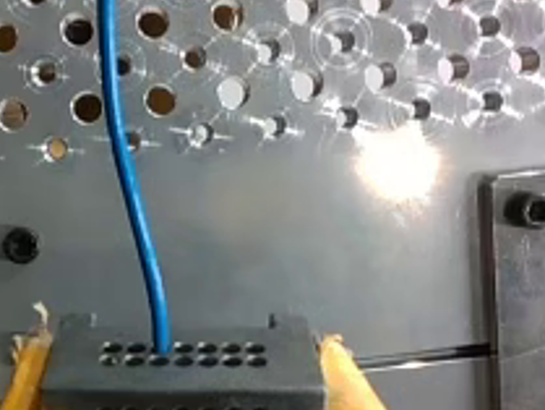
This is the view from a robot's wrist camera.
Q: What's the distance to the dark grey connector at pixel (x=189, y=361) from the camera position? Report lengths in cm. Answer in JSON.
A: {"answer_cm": 11.8}
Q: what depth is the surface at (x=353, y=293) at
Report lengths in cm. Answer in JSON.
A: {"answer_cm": 22.7}
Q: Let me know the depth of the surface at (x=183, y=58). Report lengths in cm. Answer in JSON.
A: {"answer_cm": 21.2}
